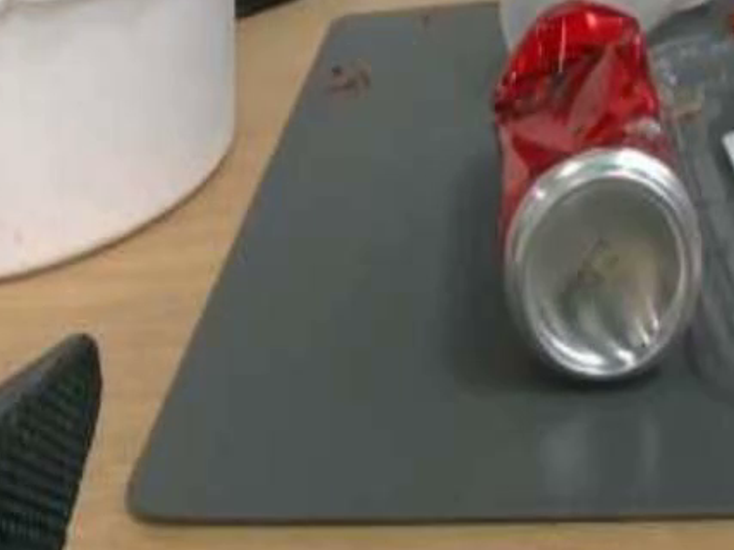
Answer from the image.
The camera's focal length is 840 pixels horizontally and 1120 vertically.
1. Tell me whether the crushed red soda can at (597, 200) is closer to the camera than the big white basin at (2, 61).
yes
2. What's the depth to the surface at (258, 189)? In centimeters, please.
38.7 centimeters
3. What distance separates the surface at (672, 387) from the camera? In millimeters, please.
245 millimeters
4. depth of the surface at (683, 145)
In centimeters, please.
35.2 centimeters
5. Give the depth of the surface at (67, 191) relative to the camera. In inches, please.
13.5 inches
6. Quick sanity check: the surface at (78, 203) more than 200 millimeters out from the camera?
yes
